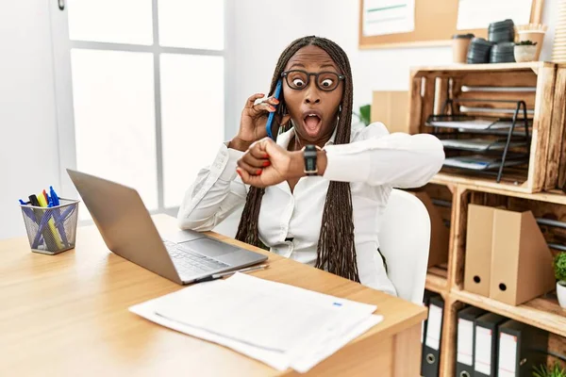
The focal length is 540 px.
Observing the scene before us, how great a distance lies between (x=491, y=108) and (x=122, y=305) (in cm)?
162

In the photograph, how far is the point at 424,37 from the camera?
2.20 metres

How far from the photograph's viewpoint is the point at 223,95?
3.18 meters

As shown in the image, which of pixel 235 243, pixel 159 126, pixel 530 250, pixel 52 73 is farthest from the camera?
pixel 159 126

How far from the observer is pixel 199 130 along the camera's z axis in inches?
122

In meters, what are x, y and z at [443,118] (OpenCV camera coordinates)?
(0.62, -0.27, 2.09)

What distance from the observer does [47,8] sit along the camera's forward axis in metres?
2.39

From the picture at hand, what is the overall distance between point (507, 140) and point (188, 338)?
1.40 meters

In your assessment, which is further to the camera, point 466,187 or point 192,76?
point 192,76

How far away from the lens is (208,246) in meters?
1.23

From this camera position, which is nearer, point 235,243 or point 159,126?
point 235,243

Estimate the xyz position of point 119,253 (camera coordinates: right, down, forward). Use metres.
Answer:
(-0.36, 0.14, 1.18)

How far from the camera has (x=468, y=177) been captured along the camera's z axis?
187 centimetres

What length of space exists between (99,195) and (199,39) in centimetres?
212

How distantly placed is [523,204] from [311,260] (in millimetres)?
1080

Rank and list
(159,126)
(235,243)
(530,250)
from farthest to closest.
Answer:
(159,126) > (530,250) > (235,243)

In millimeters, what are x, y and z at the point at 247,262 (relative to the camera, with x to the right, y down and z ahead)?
(-72, 151, 1096)

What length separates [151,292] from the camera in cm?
96

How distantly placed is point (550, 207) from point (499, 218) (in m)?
0.30

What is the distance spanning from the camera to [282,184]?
1381 mm

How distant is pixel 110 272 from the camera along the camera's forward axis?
1.07m

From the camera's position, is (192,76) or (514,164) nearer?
(514,164)

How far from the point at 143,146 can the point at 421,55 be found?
150 centimetres
